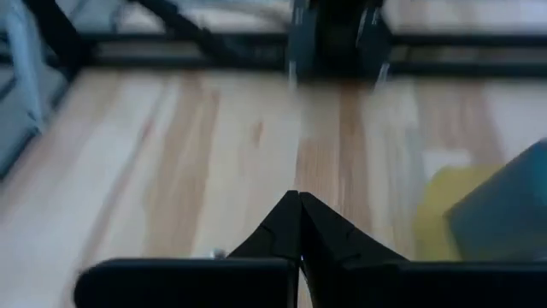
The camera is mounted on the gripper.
[request] Need the farther of the surface at 432,160 and the surface at 302,56 from the camera.
[reply] the surface at 302,56
[request] How much deeper does the surface at 433,32 sit in the image than the surface at 311,162?
[reply] 6.5 centimetres
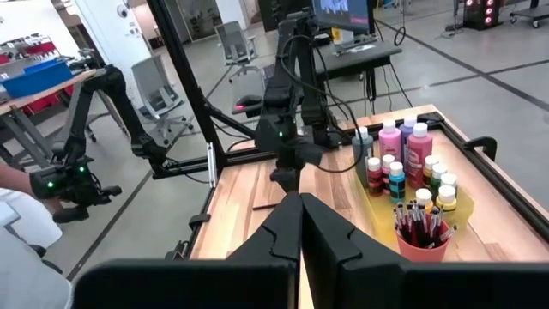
[request] Need the farther of the surface at 321,124 and the surface at 108,173 from the camera.
[reply] the surface at 108,173
